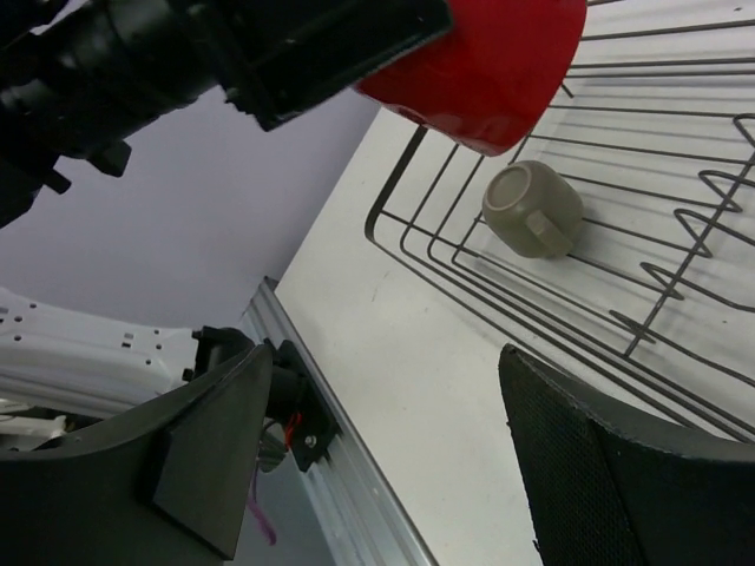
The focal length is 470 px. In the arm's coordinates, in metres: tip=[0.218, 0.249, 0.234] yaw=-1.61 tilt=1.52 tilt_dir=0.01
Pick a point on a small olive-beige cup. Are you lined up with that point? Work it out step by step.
Small olive-beige cup: at (533, 209)
Going straight down, the gripper lands at: (658, 466)
Error right in the image ≈ -0.002 m
Error up in the image ≈ 0.165 m
Image right, in the arm's axes = (cos(yaw), sin(yaw)) = (cos(-1.61), sin(-1.61)) = (-0.039, -0.999)
Image up, in the arm's axes = (-sin(yaw), cos(yaw)) = (0.999, -0.039)
Move = error right · image right + error up · image up = -0.002 · (-0.039, -0.999) + 0.165 · (0.999, -0.039) = (0.165, -0.004) m
Goal = tip + move = (0.218, 0.249) + (0.165, -0.004) = (0.383, 0.245) m
Distance to move = √(0.165² + (-0.004)²) = 0.165 m
Lined up (within 0.02 m)? 0.165 ≥ 0.02, so no
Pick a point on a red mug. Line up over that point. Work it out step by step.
Red mug: at (480, 85)
Going straight down, the gripper lands at: (658, 466)
Error right in the image ≈ 0.044 m (measured in the arm's xy plane; from this camera angle, the point appears left of the landing spot)
Error up in the image ≈ 0.116 m
Image right, in the arm's axes = (cos(yaw), sin(yaw)) = (cos(-1.61), sin(-1.61)) = (-0.039, -0.999)
Image up, in the arm's axes = (-sin(yaw), cos(yaw)) = (0.999, -0.039)
Move = error right · image right + error up · image up = 0.044 · (-0.039, -0.999) + 0.116 · (0.999, -0.039) = (0.114, -0.048) m
Goal = tip + move = (0.218, 0.249) + (0.114, -0.048) = (0.332, 0.201) m
Distance to move = √(0.114² + (-0.048)²) = 0.124 m
Lined up before the move (within 0.02 m)? 0.124 ≥ 0.02, so no
